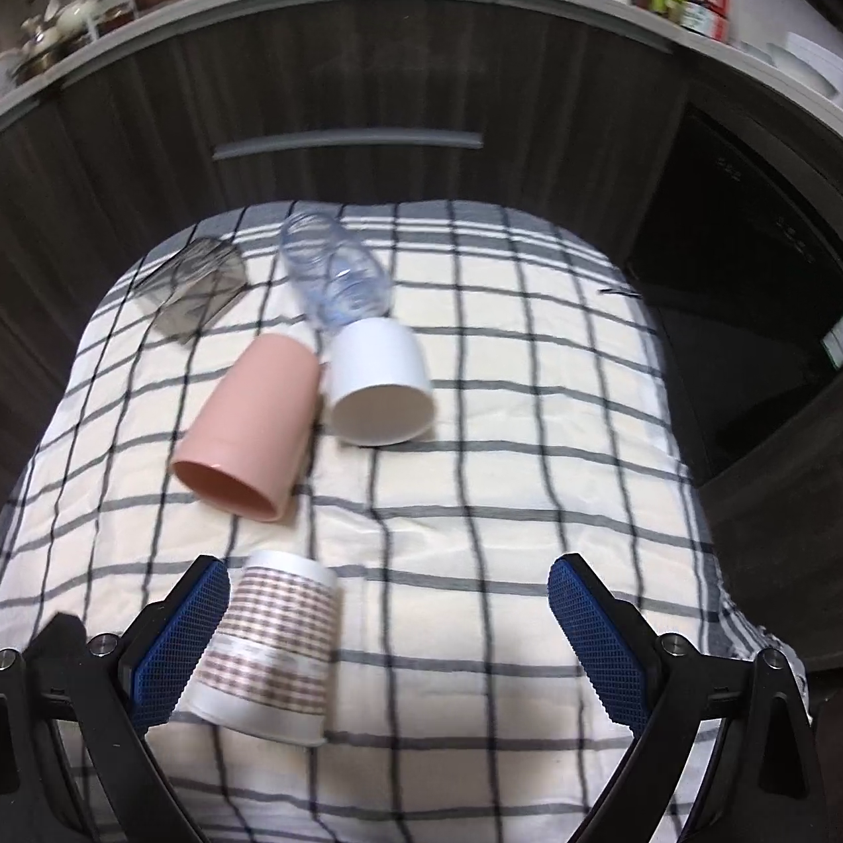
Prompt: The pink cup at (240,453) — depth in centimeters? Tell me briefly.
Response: The depth of the pink cup at (240,453) is 20.7 cm.

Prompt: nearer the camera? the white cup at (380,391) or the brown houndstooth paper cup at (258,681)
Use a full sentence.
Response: Of the white cup at (380,391) and the brown houndstooth paper cup at (258,681), the lower depth value goes to the brown houndstooth paper cup.

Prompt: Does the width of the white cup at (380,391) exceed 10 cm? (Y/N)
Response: N.

